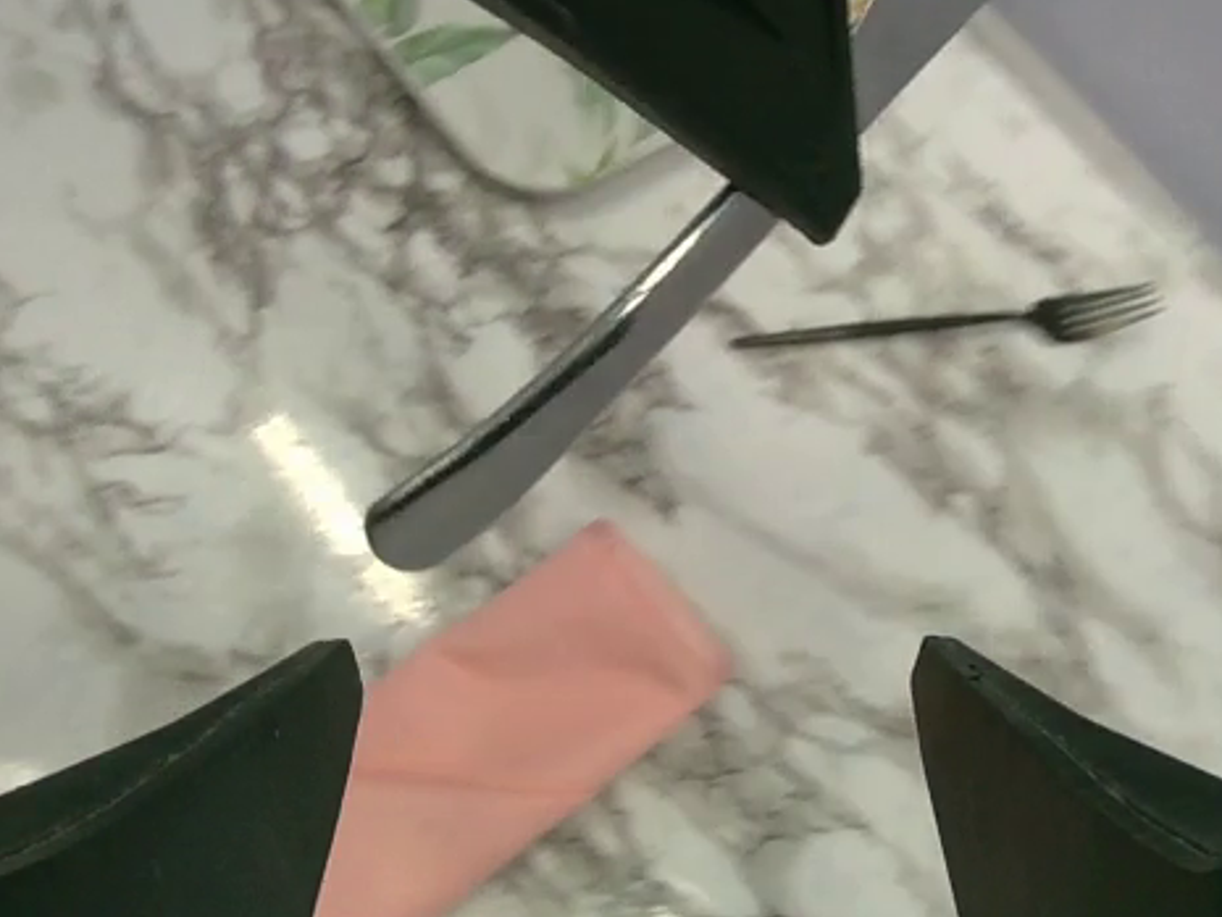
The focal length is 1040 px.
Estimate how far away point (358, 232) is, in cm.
47.9
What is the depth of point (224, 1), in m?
0.51
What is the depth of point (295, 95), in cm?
50.1
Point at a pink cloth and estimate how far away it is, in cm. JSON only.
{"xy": [513, 718], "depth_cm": 39.4}
